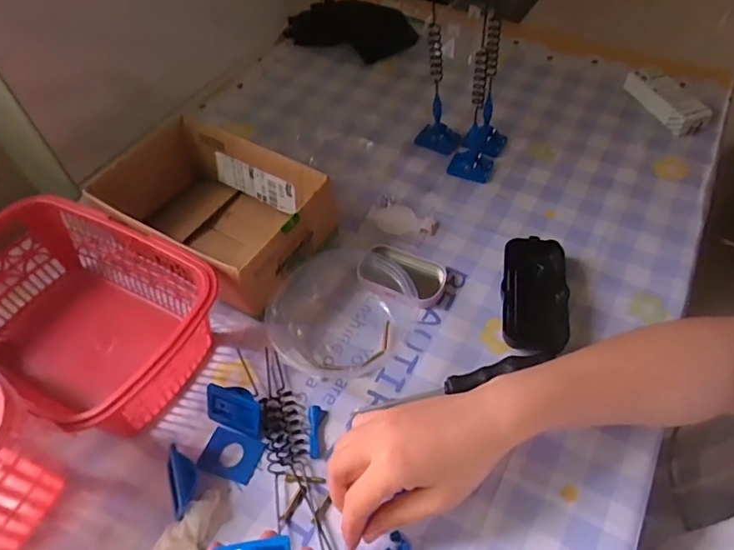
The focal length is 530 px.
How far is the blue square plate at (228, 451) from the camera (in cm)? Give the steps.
Opposite edges: (205, 445), (257, 466)
Real size ~ 4.1 cm
Size in pixels = sqrt((257 - 205)**2 + (466 - 445)**2) = 56 px
Depth = focal length * real size / size in pixels = 530 * 4.1 / 56 = 38.8 cm
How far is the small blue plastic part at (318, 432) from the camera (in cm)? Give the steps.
Opposite edges: (317, 405), (317, 459)
Real size ~ 4.0 cm
Size in pixels = 459 - 405 = 54 px
Depth = focal length * real size / size in pixels = 530 * 4.0 / 54 = 39.3 cm
